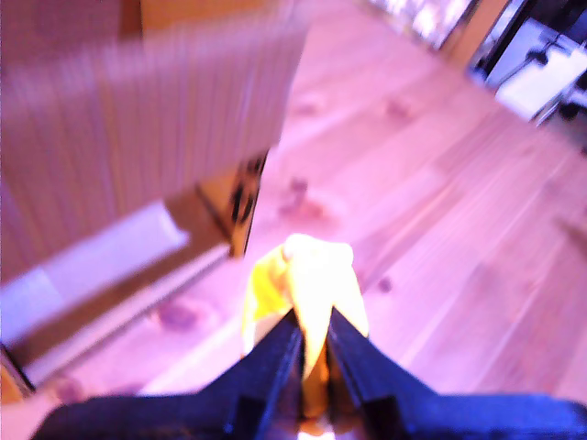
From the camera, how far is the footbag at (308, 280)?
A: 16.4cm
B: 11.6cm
B: 11.6cm
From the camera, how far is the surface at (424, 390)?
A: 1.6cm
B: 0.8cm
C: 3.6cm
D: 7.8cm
D: 7.8cm
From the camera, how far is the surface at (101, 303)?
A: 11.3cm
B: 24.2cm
B: 24.2cm
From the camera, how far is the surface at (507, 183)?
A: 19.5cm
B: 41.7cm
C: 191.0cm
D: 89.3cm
B: 41.7cm
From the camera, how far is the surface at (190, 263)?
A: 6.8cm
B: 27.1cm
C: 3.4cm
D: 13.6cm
B: 27.1cm
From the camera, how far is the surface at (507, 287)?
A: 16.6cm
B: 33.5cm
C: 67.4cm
B: 33.5cm
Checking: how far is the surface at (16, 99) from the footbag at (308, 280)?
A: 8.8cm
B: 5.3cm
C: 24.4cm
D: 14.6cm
A: 8.8cm
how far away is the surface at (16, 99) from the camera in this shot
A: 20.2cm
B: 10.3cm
B: 10.3cm
